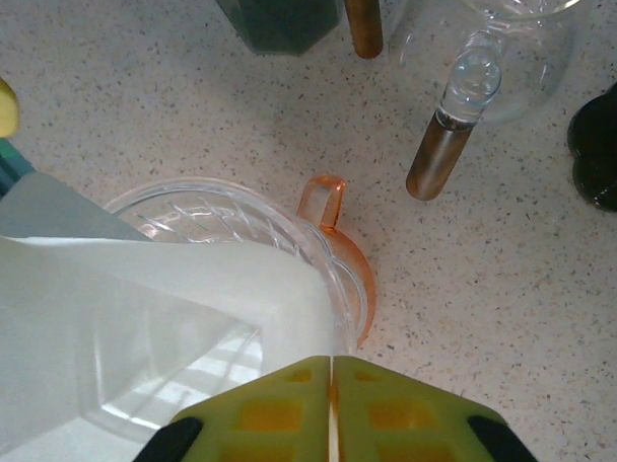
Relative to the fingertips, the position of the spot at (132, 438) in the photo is lower.
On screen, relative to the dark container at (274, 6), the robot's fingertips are lower.
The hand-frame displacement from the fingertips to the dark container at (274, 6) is 3.4 centimeters to the left, 8.7 centimeters up and 20.7 centimeters forward.
